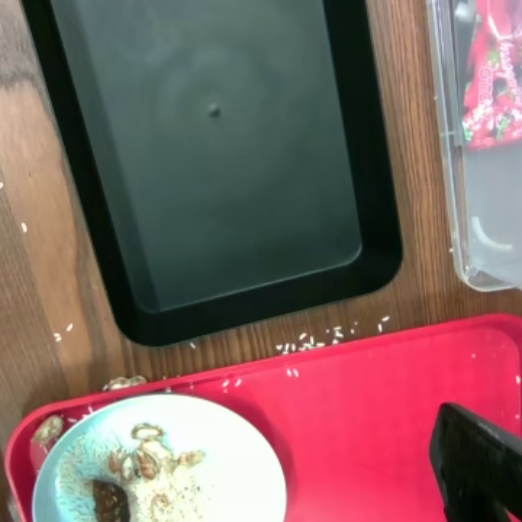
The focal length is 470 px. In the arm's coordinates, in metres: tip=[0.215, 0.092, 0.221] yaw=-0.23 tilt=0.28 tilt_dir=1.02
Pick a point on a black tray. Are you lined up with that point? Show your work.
Black tray: at (213, 93)
Spot straight below the gripper: (176, 245)
Gap right in the picture ≈ 0.025 m
Gap up in the picture ≈ 0.100 m
Picture right, in the arm's axes = (cos(yaw), sin(yaw)) = (cos(-0.23), sin(-0.23)) = (0.974, -0.228)
Picture up, in the arm's axes = (-sin(yaw), cos(yaw)) = (0.228, 0.974)
Move = gap right × picture right + gap up × picture up = 0.025 × (0.974, -0.228) + 0.100 × (0.228, 0.974) = (0.047, 0.092) m
Target = tip + move = (0.215, 0.092) + (0.047, 0.092) = (0.262, 0.184) m
Length of the move = √(0.047² + 0.092²) = 0.103 m
Lined up (within 0.02 m)? 0.103 ≥ 0.02, so no
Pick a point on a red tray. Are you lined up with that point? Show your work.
Red tray: at (340, 400)
Spot straight below the gripper: (176, 245)
Gap right in the picture ≈ 0.125 m
Gap up in the picture ≈ -0.121 m
Picture right, in the arm's axes = (cos(yaw), sin(yaw)) = (cos(-0.23), sin(-0.23)) = (0.974, -0.228)
Picture up, in the arm's axes = (-sin(yaw), cos(yaw)) = (0.228, 0.974)
Move = gap right × picture right + gap up × picture up = 0.125 × (0.974, -0.228) + (-0.121) × (0.228, 0.974) = (0.094, -0.146) m
Target = tip + move = (0.215, 0.092) + (0.094, -0.146) = (0.309, -0.054) m
Length of the move = √(0.094² + (-0.146)²) = 0.174 m
Lined up (within 0.02 m)? 0.174 ≥ 0.02, so no
